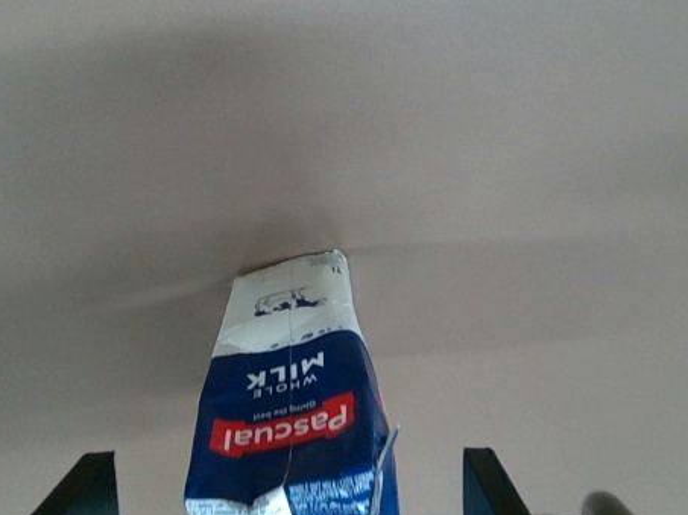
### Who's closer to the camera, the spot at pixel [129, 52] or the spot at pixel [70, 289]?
The spot at pixel [129, 52].

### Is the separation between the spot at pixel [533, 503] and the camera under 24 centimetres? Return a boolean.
False

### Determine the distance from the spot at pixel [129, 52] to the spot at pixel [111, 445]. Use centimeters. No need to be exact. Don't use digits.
Twenty-eight centimetres.

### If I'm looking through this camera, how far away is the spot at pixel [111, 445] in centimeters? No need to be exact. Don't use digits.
Forty-three centimetres.

